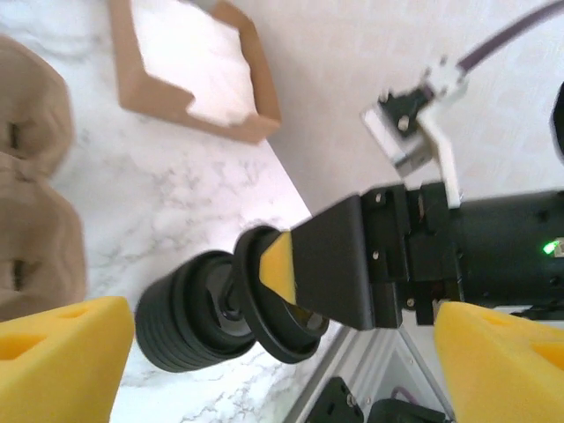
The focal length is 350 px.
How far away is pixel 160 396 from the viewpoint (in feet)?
0.946

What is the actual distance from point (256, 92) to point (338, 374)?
42.5cm

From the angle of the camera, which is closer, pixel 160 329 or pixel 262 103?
pixel 160 329

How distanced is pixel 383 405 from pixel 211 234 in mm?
246

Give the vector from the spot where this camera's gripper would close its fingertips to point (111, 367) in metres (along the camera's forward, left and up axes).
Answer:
(-0.009, 0.044, -0.010)

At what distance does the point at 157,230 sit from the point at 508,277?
300mm

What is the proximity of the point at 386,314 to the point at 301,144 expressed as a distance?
480mm

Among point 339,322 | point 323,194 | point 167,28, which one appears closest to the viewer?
point 339,322

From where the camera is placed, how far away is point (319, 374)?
1.405ft

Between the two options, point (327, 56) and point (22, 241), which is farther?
point (327, 56)

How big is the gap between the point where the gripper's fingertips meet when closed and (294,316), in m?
0.102

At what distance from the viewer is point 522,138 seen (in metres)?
0.437

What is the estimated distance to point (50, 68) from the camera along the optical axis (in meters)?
0.257

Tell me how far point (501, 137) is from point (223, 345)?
43.1 cm

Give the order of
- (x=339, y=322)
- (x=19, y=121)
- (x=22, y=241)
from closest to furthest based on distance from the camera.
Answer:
(x=339, y=322), (x=22, y=241), (x=19, y=121)

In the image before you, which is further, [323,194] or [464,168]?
[323,194]

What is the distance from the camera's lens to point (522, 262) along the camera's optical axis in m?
0.150

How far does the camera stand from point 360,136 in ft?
1.783

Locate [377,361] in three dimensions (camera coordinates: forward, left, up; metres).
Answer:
(0.525, -0.148, -0.232)

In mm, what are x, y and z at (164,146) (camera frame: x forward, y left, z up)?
(398, 135, 73)

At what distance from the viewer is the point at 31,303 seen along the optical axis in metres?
0.215

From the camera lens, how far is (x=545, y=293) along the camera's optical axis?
150 mm

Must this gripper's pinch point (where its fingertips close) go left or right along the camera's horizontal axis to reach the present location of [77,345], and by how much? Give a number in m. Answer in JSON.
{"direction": "left", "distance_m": 0.044}

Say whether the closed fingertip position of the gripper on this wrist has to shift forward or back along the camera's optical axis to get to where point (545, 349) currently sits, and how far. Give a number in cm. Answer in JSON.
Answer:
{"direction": "back", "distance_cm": 2.5}

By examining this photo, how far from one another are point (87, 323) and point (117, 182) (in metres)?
0.292

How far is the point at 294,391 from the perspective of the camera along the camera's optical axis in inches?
15.36

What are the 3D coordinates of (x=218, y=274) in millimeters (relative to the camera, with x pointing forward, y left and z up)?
(274, 49, -51)
